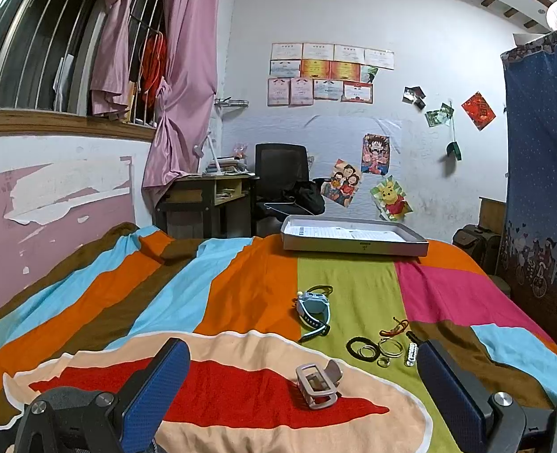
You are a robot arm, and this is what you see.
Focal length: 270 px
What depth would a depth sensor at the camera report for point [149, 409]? Approximately 67 millimetres
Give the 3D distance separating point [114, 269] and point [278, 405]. Approximately 782 millimetres
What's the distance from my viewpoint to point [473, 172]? Approximately 2185 millimetres
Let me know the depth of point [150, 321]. Approximately 512 millimetres
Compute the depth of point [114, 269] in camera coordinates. Approximately 811 millimetres
